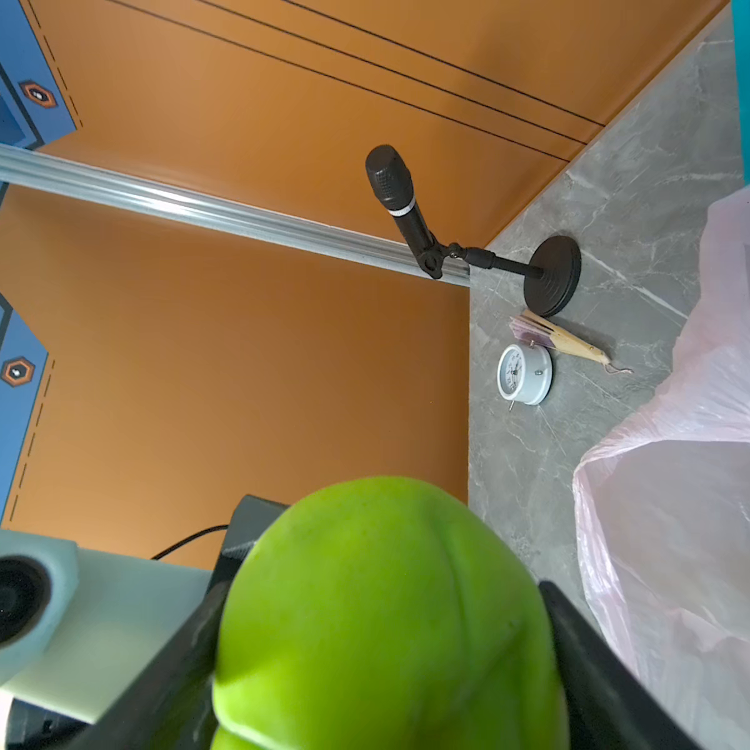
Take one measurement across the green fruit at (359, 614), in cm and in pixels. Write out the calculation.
Real size: about 6.1 cm
Opposite edges: (224, 614), (546, 614)
Size in pixels = 546 - 224 = 322 px
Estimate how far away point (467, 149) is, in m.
0.675
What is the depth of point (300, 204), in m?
0.827
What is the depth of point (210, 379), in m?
0.766
